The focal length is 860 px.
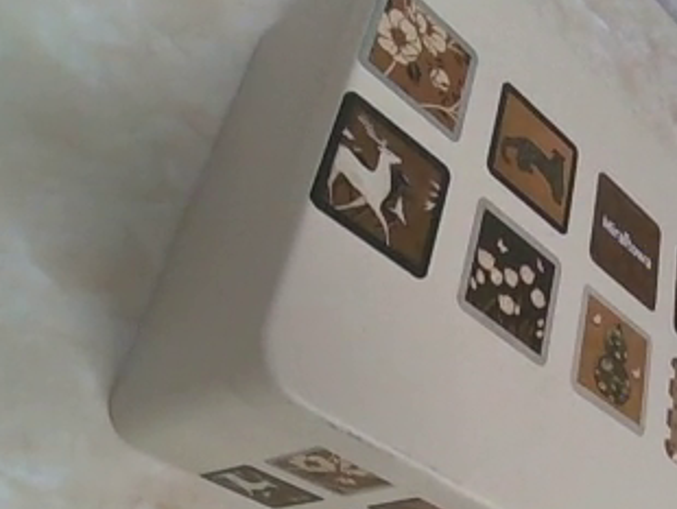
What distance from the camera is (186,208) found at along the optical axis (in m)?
0.29

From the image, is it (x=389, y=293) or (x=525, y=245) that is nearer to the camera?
(x=389, y=293)

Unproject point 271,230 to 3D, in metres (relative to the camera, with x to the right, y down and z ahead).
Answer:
(-0.016, -0.006, 0.214)

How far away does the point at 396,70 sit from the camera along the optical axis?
0.799 ft

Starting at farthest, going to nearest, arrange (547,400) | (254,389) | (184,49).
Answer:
(184,49) → (547,400) → (254,389)

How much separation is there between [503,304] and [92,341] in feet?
0.39

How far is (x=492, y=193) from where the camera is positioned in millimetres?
254

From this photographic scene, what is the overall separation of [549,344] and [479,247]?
37mm

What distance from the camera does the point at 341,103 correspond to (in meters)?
0.23

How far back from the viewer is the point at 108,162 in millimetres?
278

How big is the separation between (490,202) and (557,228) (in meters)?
0.03

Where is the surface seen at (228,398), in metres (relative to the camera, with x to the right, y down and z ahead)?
(-0.025, 0.034, 0.202)

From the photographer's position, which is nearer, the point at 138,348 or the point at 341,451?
the point at 341,451

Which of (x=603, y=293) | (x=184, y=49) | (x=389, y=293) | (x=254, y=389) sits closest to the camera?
(x=254, y=389)

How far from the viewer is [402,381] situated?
0.689 ft

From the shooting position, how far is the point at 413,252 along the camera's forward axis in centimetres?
22.6

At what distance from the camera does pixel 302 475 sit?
0.759 feet

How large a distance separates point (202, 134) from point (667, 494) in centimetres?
19.7

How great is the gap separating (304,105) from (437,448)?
10.3 centimetres

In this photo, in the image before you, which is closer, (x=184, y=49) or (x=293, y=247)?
(x=293, y=247)

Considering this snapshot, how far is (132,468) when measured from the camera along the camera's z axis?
9.83 inches

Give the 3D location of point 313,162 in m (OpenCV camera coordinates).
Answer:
(-0.006, -0.022, 0.217)

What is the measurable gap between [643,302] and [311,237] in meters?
0.14
